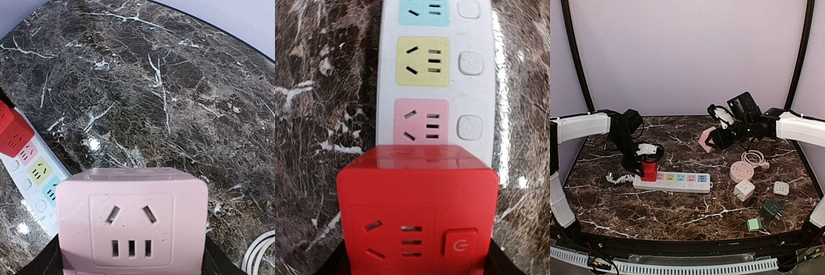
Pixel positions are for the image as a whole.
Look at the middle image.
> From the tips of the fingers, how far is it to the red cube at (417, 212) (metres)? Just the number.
0.04
